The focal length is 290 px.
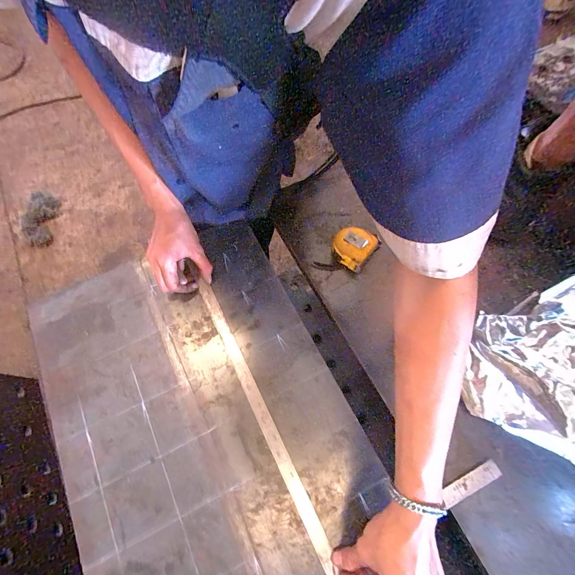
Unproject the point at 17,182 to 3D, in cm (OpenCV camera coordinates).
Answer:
(-144.0, -55.1, 150.9)

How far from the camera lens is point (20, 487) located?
1.931 ft

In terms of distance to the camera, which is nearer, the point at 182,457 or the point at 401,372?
the point at 401,372

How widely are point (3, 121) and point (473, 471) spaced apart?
2608mm

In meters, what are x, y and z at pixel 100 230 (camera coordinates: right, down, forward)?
(-0.940, -0.278, 1.437)

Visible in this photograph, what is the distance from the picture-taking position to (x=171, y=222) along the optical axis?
43.4 cm

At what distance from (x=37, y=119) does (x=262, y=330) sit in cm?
216.2

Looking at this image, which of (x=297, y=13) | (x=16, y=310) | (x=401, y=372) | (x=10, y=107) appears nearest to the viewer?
(x=297, y=13)

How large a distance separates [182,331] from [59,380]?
19.6 centimetres

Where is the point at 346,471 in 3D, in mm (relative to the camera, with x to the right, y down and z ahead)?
(78, 251, 390)

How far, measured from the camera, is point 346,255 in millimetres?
498

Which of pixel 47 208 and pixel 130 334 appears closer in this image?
pixel 130 334

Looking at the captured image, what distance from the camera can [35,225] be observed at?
1.426 metres

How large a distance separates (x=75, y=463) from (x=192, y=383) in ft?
0.615

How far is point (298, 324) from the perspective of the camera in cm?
47.1

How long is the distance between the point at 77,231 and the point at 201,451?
1492 mm

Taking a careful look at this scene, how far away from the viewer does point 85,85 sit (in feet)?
1.179

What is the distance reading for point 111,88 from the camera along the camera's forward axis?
36.6cm

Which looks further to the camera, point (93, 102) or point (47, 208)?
point (47, 208)

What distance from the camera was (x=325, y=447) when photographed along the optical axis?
0.401 m

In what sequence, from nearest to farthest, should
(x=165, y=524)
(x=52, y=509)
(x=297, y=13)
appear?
(x=297, y=13) < (x=165, y=524) < (x=52, y=509)

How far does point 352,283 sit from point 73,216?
5.209 feet

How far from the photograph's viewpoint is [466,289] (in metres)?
0.264
